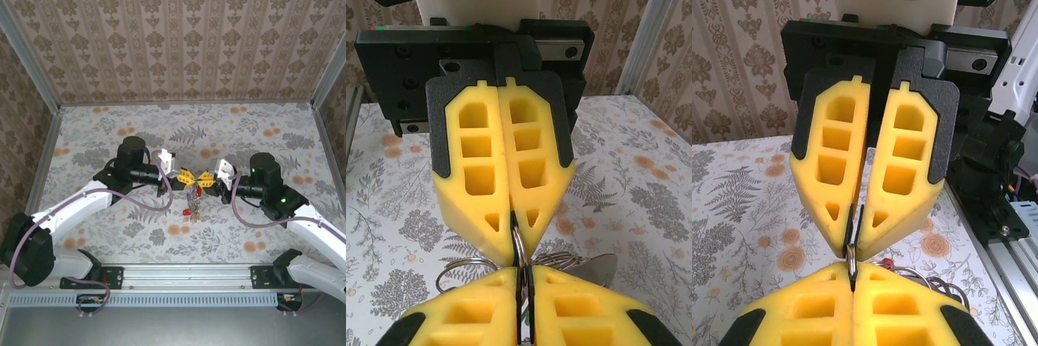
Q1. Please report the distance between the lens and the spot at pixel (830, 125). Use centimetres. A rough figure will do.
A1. 10 cm

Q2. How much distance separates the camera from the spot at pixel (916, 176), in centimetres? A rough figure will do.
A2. 10 cm

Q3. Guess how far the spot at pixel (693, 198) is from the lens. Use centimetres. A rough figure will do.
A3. 49 cm

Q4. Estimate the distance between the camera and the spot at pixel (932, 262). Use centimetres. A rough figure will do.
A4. 38 cm

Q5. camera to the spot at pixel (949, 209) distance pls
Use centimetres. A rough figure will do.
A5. 45 cm

